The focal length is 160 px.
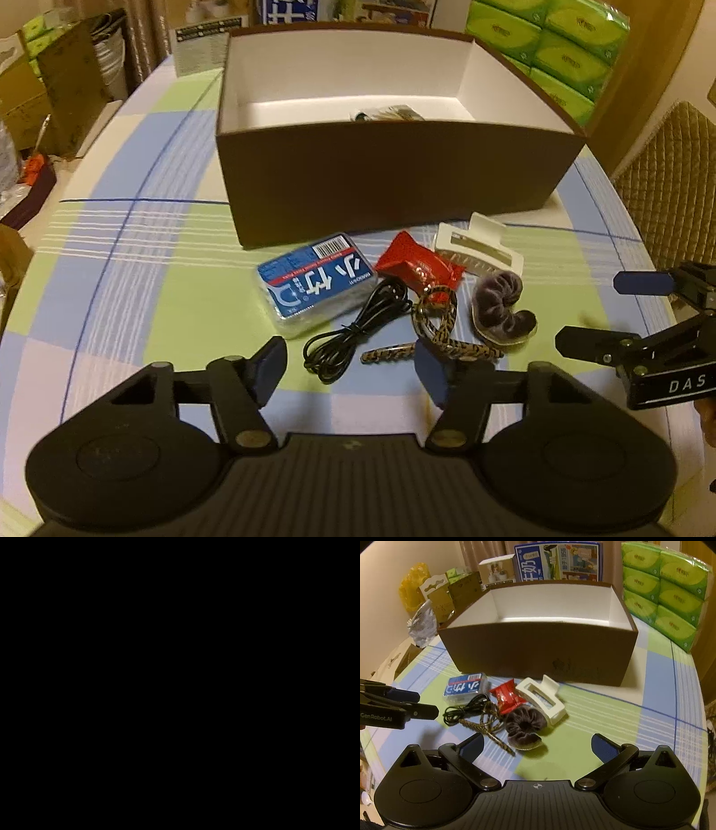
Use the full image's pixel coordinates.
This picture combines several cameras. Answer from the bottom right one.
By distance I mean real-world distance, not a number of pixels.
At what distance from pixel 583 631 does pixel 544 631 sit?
0.054 meters

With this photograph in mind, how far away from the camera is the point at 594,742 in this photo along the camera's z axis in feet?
0.409

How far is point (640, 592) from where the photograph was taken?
349 mm

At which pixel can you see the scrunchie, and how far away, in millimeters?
(524, 725), 221 millimeters

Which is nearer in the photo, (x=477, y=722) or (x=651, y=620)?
(x=477, y=722)

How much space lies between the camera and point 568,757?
0.710 ft

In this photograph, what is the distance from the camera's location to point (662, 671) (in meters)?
0.283

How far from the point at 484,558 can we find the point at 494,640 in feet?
5.646

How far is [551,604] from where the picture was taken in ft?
1.359

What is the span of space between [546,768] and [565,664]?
162 millimetres

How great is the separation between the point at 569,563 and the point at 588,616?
18.9 cm

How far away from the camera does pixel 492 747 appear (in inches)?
9.34

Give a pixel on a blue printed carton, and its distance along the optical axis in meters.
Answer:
[557,560], 0.391 meters

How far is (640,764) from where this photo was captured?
3.01 inches

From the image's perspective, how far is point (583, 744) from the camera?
0.226m

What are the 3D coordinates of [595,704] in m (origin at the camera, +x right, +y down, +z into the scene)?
(0.095, 0.018, 0.263)

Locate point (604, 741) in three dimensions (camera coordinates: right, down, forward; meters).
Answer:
(0.048, 0.035, 0.110)

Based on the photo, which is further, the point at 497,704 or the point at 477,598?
the point at 477,598
